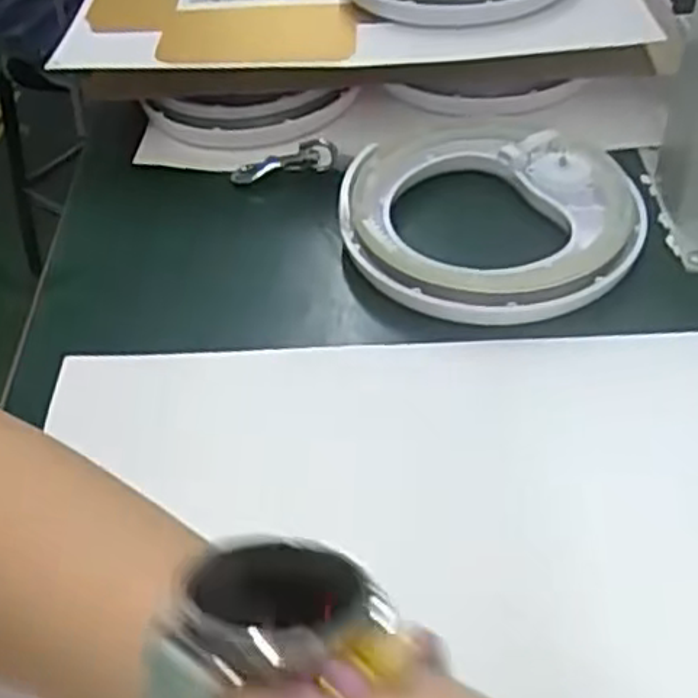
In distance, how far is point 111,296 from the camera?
0.427 meters

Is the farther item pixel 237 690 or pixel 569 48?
pixel 569 48

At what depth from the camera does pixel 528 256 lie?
394 mm

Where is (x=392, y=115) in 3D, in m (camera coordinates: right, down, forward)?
(0.024, -0.129, 0.493)

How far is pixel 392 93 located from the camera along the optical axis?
0.488m

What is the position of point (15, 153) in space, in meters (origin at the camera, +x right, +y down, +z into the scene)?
(-0.583, -0.342, 1.511)

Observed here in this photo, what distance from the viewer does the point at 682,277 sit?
16.03 inches

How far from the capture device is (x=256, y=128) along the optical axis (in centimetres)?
47.7

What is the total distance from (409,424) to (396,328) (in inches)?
1.65

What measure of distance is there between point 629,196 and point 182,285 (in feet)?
0.676

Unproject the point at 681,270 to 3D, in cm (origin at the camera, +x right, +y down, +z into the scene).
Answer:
(14.5, -3.5, 41.0)

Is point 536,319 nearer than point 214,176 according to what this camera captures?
Yes

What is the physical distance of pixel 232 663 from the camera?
169 millimetres

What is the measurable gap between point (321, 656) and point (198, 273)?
0.933 feet

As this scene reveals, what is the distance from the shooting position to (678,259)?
412mm

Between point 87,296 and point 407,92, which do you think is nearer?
point 87,296

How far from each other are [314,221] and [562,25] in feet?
0.525

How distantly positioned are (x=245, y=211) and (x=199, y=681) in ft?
1.059

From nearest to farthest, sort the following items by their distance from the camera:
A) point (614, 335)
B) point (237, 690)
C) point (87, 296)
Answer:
point (237, 690), point (614, 335), point (87, 296)

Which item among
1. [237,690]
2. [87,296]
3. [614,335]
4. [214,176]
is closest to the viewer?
[237,690]

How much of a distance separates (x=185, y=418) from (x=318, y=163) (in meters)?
0.150

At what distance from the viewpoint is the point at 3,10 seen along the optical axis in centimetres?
110.9

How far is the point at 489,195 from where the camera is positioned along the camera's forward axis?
44.8cm
